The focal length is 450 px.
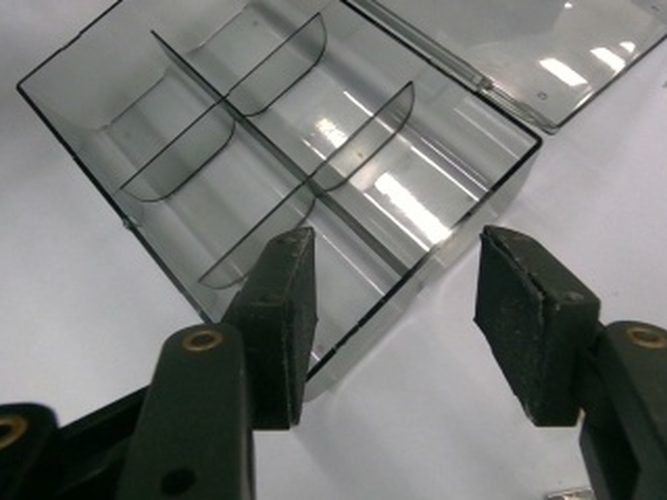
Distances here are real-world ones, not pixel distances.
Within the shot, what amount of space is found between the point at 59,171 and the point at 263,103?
0.115m

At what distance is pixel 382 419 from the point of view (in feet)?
0.566

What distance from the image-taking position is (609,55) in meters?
0.196

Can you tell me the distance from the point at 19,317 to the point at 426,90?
0.706 ft

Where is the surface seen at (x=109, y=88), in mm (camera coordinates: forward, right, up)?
(230, -109, 79)

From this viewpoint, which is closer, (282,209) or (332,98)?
(282,209)

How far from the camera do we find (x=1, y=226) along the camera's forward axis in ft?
0.799

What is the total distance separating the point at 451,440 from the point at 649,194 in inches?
4.99

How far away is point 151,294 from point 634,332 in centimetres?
19.6

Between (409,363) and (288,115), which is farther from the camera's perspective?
(288,115)

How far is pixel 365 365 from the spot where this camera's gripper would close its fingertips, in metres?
0.080

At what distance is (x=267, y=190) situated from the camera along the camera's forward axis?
212 mm

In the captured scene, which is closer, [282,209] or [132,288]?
[282,209]

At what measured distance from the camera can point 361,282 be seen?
18.9 cm

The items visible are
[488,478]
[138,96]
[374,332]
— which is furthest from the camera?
[138,96]

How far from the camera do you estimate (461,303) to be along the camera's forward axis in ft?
0.586

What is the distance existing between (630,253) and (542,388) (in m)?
0.133

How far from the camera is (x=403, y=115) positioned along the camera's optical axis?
0.651 ft

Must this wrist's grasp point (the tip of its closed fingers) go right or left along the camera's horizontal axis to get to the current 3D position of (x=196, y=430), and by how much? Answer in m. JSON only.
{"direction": "left", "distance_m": 0.034}

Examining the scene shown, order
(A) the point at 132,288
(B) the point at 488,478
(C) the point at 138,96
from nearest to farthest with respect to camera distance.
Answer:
(B) the point at 488,478
(A) the point at 132,288
(C) the point at 138,96

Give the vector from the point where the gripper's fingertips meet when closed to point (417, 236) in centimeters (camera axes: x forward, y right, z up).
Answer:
(7.8, 1.7, 1.2)

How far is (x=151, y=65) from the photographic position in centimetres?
23.6

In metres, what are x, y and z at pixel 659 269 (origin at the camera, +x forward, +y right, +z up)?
(0.165, 0.127, -0.008)

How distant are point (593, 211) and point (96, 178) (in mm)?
197

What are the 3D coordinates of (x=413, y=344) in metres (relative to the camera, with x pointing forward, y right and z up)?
(0.178, 0.032, -0.038)

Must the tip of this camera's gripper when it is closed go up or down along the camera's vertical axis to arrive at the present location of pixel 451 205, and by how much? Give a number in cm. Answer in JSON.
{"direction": "up", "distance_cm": 2.6}

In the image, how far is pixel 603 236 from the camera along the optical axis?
0.173m
